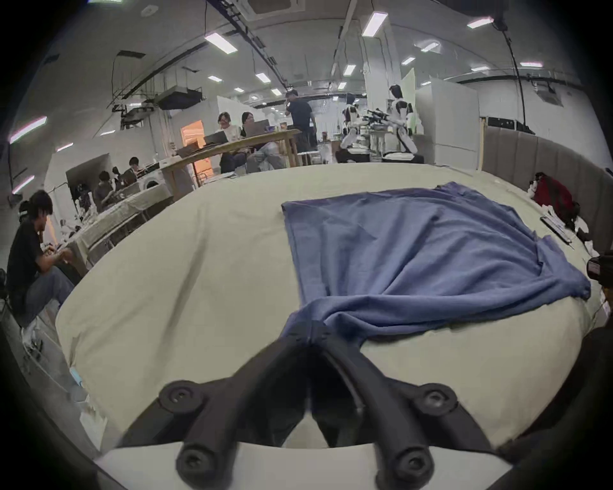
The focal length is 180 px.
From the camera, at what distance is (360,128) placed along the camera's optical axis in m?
3.045

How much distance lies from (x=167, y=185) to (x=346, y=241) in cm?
250.9

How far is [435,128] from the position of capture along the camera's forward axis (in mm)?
2082

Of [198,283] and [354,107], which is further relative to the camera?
[354,107]

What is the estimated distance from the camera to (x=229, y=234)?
1.160 ft

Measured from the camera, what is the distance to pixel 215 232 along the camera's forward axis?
37.2cm

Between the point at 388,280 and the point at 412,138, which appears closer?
the point at 388,280

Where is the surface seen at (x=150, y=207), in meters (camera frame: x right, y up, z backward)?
(-1.536, 0.371, -1.330)

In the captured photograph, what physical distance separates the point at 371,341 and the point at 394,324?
0.077ft

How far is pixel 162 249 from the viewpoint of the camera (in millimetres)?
341

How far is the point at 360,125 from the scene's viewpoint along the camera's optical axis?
291.3 centimetres

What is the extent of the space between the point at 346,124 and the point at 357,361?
13.153 ft

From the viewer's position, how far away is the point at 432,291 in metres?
0.147

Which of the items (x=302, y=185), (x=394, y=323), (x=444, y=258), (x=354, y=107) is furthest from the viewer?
(x=354, y=107)

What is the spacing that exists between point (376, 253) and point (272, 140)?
1.759 m

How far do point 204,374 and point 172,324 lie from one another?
0.089 meters

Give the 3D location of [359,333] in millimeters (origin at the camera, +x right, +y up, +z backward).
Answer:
(41, -68, -127)

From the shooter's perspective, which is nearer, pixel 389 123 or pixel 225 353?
pixel 225 353

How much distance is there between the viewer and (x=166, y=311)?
0.188m

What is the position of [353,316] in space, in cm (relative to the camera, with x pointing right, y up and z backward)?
(3.5, -5.4, -13.0)

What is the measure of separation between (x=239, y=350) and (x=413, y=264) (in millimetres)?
209

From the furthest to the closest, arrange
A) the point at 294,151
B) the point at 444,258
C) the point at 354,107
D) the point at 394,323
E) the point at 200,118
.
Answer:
the point at 200,118 > the point at 354,107 > the point at 294,151 > the point at 444,258 > the point at 394,323

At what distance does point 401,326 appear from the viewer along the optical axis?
12.5cm
